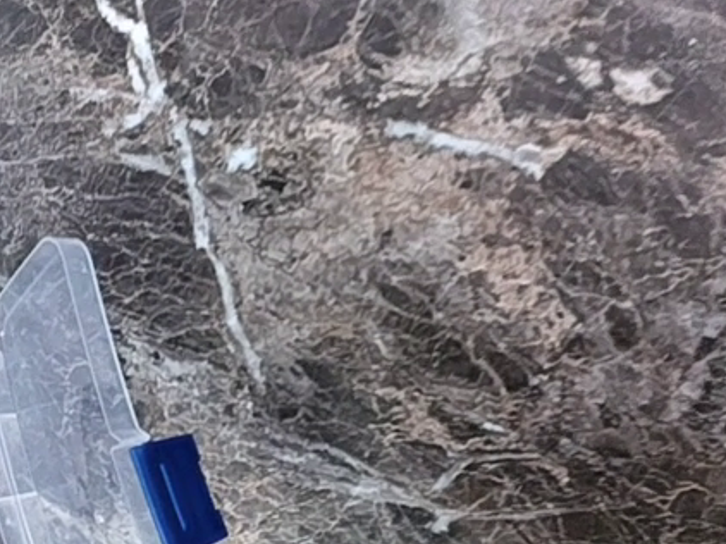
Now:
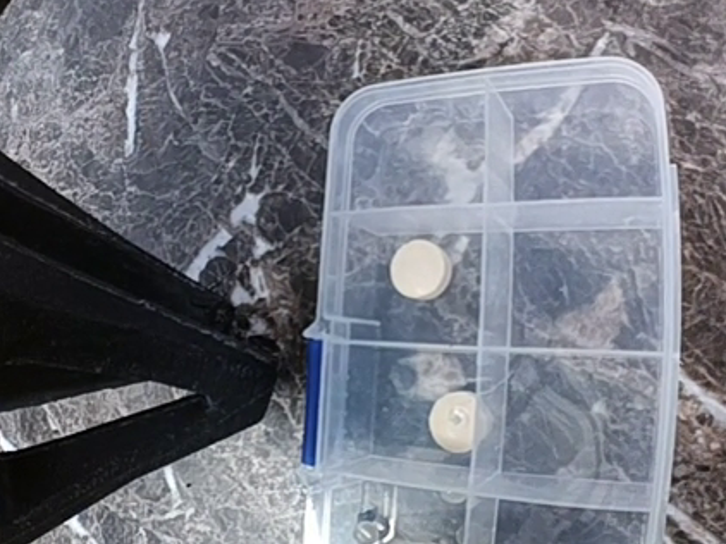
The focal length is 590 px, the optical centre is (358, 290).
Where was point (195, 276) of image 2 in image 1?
out of view
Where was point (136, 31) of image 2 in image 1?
out of view
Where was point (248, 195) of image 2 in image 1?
out of view
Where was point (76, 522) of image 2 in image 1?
out of view
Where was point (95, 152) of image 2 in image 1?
out of view
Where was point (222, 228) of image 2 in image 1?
out of view
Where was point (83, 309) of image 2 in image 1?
out of view
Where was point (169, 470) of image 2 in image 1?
out of view
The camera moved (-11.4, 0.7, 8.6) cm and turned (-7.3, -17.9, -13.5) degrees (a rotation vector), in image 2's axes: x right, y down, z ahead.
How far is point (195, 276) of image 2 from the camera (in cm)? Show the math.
Match in image 1: out of view, so can't triangulate
Depth ~ 15.8 cm
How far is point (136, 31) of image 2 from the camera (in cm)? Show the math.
Match in image 1: out of view, so can't triangulate
Depth ~ 18.8 cm
